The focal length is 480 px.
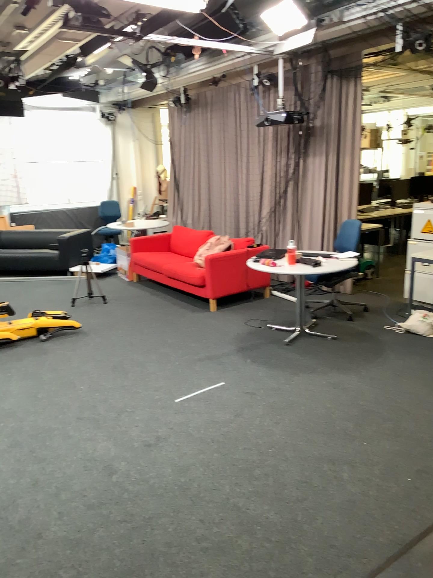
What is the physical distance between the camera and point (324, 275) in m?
4.17

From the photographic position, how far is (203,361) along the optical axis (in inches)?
159

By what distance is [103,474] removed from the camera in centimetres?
258

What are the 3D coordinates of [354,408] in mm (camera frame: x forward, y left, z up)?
(3170, -914, -831)

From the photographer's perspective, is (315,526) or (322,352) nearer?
(315,526)

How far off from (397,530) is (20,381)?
2.86m

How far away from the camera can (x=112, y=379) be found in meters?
3.74

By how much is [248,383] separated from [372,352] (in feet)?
3.97

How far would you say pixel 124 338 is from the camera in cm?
464

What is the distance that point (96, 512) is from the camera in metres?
2.30

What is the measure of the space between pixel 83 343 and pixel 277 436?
2342 millimetres

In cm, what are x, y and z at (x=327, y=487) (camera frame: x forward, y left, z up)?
(241, -56, -103)

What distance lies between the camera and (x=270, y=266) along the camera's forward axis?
14.0 feet

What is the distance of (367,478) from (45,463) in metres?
1.76

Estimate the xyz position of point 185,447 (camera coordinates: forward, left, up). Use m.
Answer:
(2.81, 0.18, -0.96)

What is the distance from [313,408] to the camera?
319cm

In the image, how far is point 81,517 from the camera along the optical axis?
7.46 ft

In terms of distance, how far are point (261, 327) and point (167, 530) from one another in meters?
2.81

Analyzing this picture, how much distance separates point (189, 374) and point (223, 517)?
5.30 ft
